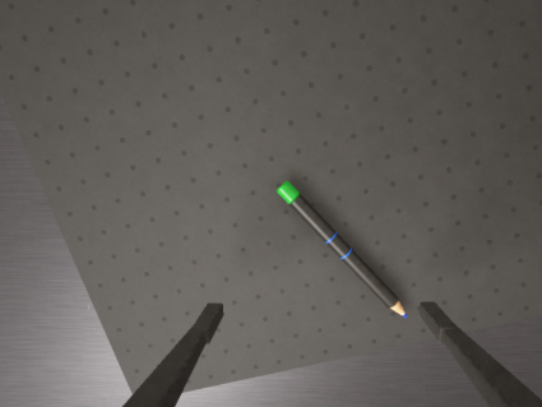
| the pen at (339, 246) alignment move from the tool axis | 1.2 centimetres right; 2.9 centimetres up |
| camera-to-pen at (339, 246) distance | 18.0 centimetres |
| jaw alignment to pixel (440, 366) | 8.2 centimetres right; 5.7 centimetres down |
